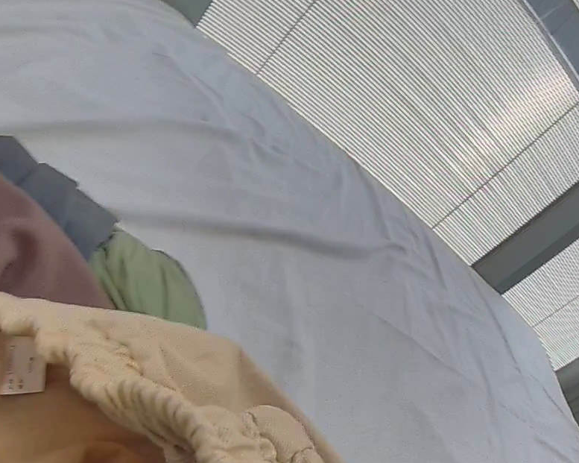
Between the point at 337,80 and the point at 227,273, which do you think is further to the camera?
the point at 337,80

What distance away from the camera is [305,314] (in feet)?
1.373

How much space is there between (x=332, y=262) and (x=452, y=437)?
296 mm

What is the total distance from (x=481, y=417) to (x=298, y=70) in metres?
1.010

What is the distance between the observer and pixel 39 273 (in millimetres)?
181

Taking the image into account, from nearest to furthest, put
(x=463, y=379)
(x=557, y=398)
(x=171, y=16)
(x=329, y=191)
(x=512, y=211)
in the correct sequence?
(x=463, y=379), (x=329, y=191), (x=171, y=16), (x=557, y=398), (x=512, y=211)

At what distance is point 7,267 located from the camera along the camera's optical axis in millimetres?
168

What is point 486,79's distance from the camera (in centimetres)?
110.9

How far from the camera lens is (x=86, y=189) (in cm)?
32.3

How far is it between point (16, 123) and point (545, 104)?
139.9cm

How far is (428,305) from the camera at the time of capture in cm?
70.1

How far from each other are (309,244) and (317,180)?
0.242m

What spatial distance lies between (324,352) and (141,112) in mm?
372

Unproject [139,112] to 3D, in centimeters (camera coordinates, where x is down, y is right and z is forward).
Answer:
(-15.5, -18.8, 47.4)

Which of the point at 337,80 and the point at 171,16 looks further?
the point at 337,80

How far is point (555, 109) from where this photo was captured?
1.136 metres

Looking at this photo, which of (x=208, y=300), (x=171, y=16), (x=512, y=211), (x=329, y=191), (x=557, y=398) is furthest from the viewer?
(x=512, y=211)

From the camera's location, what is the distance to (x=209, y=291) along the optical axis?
1.132 ft

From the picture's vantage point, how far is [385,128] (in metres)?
1.211

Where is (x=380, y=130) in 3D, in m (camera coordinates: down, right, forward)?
(-0.326, 0.285, 1.213)

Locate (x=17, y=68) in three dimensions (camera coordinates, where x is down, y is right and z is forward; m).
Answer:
(-0.194, -0.300, 0.372)

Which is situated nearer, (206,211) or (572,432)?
(206,211)

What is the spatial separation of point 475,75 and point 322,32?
480mm
